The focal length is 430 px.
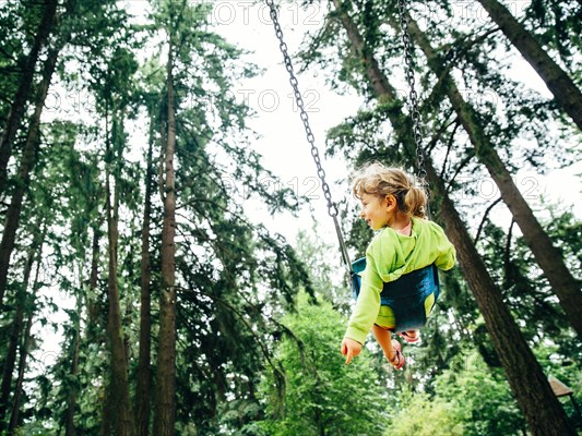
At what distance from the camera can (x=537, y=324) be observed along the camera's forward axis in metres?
8.62

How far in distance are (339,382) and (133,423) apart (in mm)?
9533

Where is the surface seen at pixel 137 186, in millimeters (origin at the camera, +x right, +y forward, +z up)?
(-3793, 10359, 766)

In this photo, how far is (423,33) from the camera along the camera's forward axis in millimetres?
8590

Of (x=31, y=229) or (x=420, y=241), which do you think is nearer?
(x=420, y=241)

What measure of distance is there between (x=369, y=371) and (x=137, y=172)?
12.1 m

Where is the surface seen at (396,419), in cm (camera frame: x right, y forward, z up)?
(441, 1792, -841)

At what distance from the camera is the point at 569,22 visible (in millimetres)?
6913

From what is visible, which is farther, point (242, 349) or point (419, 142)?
point (242, 349)

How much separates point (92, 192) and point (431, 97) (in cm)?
686

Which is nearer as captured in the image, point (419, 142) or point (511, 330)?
point (419, 142)

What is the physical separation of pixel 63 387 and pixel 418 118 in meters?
12.1

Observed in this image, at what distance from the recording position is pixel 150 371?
8637mm

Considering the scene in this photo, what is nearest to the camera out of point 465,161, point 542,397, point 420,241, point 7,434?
point 420,241

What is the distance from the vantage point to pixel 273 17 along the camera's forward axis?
376 centimetres

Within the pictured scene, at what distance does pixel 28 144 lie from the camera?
7.47 metres

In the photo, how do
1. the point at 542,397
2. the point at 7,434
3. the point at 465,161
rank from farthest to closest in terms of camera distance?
the point at 7,434
the point at 465,161
the point at 542,397

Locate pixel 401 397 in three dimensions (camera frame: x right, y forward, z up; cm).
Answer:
(488, 1903, -796)

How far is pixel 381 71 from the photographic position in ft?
29.5

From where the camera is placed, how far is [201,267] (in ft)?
33.8

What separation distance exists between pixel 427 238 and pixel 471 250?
5.13 metres

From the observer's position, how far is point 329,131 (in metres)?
8.08

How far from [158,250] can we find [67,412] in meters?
8.74
